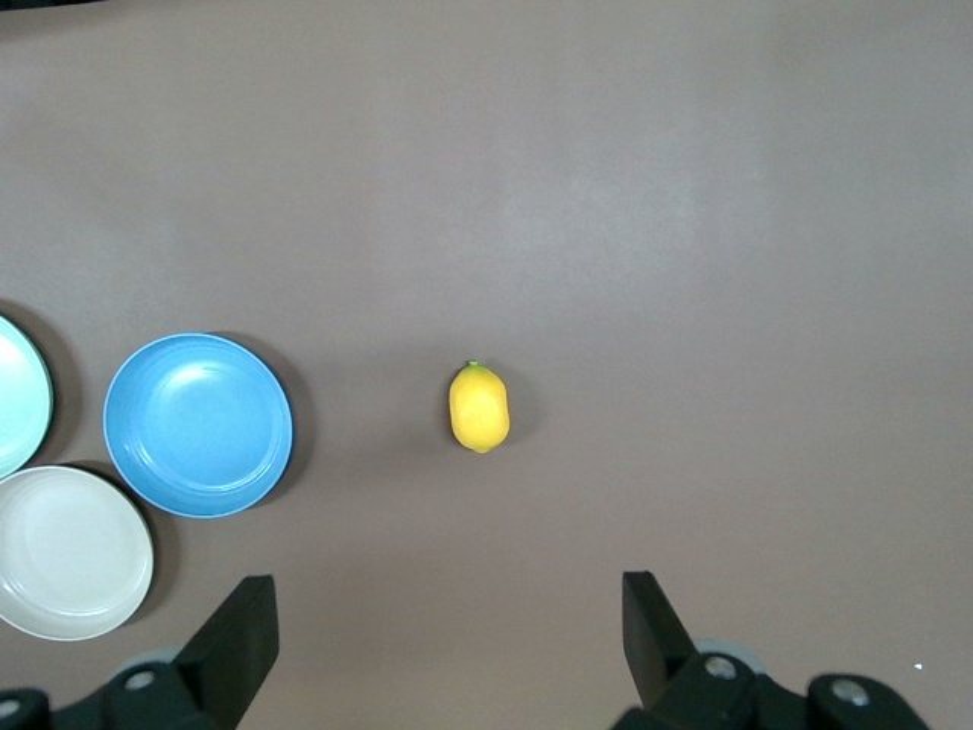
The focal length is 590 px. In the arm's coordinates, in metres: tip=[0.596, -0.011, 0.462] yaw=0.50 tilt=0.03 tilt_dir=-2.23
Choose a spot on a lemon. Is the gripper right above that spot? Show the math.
Lemon: pixel (478, 394)
Where the gripper would land: (486, 371)
Offset right in the image: about -0.009 m
Offset up in the image: about -0.020 m
Image right, in the arm's axes = (cos(yaw), sin(yaw)) = (cos(0.50), sin(0.50)) = (0.878, 0.479)
Image up, in the arm's axes = (-sin(yaw), cos(yaw)) = (-0.479, 0.878)
Move = offset right * image right + offset up * image up = -0.009 * (0.878, 0.479) + (-0.020) * (-0.479, 0.878) = (0.002, -0.022) m
New position = tip + move = (0.596, -0.011) + (0.002, -0.022) = (0.598, -0.033) m
Length of the move = sqrt(0.002^2 + (-0.022)^2) = 0.022 m
Lined up (within 0.02 m)? 0.022 >= 0.02, so no
